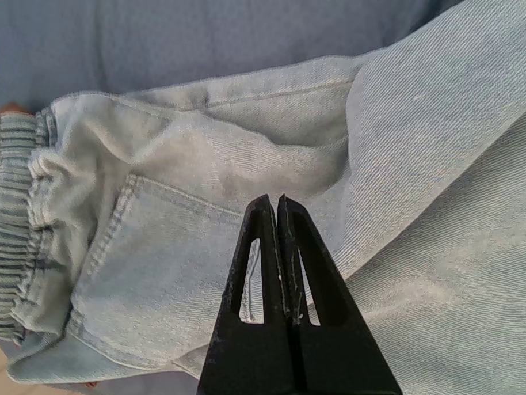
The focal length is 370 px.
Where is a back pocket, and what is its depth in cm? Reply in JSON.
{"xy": [155, 275], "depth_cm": 23.5}
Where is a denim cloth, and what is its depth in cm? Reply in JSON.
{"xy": [431, 140], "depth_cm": 13.8}
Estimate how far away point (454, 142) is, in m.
0.135
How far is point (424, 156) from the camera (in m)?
0.138
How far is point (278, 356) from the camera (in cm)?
7.3
